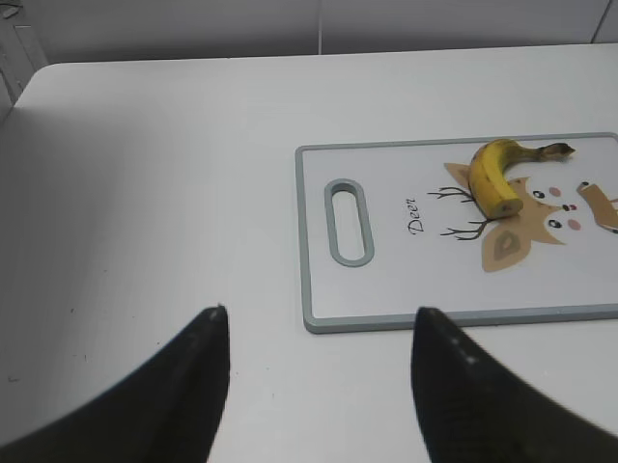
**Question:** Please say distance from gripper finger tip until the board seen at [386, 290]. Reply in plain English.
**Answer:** The board seen at [386, 290] is 29.3 cm away.

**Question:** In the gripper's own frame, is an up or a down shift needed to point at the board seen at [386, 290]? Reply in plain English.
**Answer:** It's down.

